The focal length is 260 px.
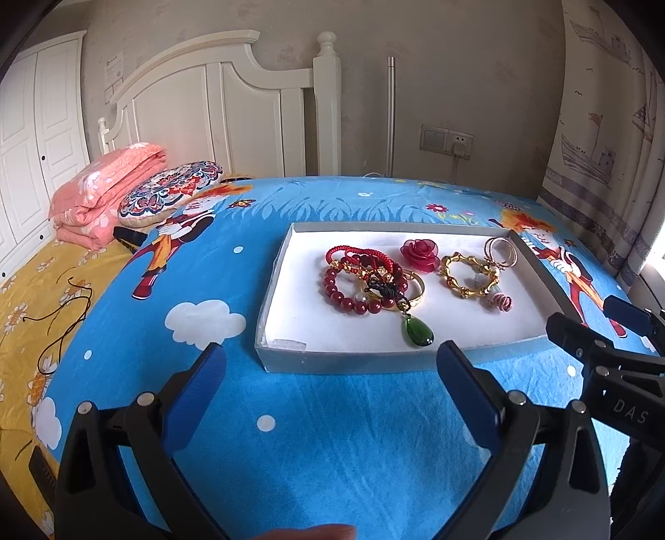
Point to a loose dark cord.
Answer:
[71, 328]

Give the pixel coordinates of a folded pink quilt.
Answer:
[104,190]

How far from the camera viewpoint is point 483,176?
722 millimetres

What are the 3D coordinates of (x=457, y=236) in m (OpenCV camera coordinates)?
(0.158, -0.046, 0.292)

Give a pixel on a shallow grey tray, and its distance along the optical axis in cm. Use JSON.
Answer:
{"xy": [266, 316], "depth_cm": 18.2}

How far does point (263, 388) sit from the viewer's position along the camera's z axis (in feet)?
0.55

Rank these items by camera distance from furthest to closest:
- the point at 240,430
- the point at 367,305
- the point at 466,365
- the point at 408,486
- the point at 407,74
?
the point at 407,74, the point at 367,305, the point at 240,430, the point at 408,486, the point at 466,365

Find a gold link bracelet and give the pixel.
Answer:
(467, 276)

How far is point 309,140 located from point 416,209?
0.57 metres

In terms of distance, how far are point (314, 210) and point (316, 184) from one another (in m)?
0.10

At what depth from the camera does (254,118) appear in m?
0.77

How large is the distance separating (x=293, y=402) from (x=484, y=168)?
888 millimetres

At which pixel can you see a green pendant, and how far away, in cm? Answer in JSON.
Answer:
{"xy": [416, 332], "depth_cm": 19.4}

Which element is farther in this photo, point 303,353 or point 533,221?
point 533,221

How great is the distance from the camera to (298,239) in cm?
28.8

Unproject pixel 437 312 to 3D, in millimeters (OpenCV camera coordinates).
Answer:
(96, 36, 218)

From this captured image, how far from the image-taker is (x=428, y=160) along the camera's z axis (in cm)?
75.6

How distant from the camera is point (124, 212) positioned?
549 mm

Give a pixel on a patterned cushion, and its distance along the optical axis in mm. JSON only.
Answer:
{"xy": [170, 190], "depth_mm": 578}

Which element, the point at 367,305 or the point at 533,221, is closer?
the point at 367,305

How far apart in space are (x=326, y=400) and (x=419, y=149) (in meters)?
0.82

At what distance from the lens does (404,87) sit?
62.8 cm

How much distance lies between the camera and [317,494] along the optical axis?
109 millimetres
